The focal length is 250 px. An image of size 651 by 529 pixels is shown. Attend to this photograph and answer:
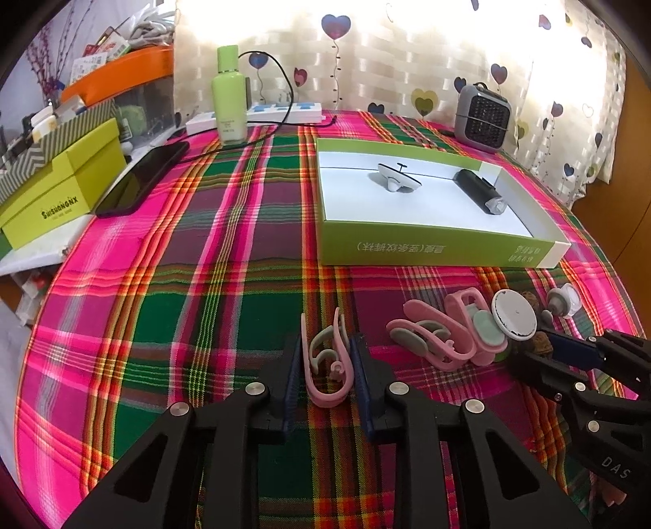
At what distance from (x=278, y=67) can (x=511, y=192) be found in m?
0.524

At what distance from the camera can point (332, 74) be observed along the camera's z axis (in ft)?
1.367

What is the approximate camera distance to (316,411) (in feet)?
0.347

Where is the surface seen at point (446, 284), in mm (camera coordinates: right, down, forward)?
(83, 5, 158)

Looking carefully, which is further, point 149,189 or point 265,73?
point 265,73

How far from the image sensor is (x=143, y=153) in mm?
334

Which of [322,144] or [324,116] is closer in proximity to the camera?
[322,144]

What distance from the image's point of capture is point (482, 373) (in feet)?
0.384

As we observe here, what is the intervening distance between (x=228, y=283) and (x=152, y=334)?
0.060 meters

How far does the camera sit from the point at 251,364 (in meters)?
0.119

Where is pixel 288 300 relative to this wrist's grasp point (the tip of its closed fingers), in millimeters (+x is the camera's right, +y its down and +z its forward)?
(-22, -21, 15)

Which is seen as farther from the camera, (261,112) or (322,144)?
(261,112)

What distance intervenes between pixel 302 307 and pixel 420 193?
175mm

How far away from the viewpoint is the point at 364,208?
8.09 inches

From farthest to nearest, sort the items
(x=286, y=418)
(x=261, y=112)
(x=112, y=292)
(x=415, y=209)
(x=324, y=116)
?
(x=324, y=116)
(x=261, y=112)
(x=415, y=209)
(x=112, y=292)
(x=286, y=418)

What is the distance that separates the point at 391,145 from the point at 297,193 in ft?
0.374

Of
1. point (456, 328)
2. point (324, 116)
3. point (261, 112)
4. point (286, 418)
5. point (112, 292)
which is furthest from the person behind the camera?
point (324, 116)

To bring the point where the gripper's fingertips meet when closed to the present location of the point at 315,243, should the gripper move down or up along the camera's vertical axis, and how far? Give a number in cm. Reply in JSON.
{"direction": "up", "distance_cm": 5.8}

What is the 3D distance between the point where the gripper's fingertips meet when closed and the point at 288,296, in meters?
0.036

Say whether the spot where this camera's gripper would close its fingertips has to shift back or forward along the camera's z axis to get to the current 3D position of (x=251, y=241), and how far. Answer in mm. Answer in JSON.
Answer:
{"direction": "forward", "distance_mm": 45}

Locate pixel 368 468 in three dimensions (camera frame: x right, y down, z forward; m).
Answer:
(0.019, 0.087, 0.088)

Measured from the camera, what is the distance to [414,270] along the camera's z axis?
0.164 meters

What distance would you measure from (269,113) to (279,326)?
0.384 meters

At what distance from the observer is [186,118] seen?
0.427m

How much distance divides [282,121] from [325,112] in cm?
15.0

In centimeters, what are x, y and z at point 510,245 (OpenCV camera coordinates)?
(13.9, -2.4, 15.1)

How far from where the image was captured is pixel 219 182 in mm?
232
